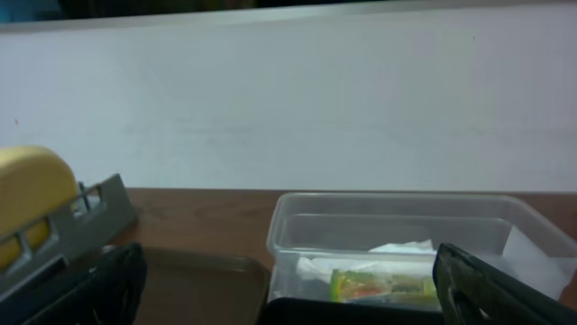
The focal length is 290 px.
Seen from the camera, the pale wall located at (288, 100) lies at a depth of 60.2 cm.
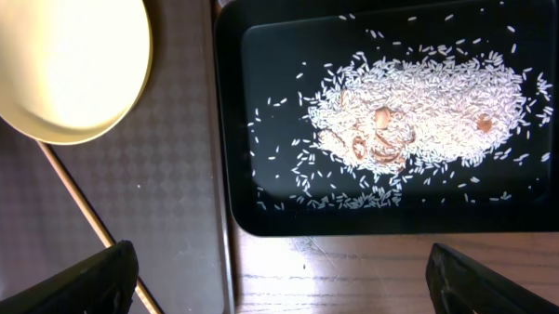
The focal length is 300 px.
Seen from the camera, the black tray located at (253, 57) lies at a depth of 26.6 cm.
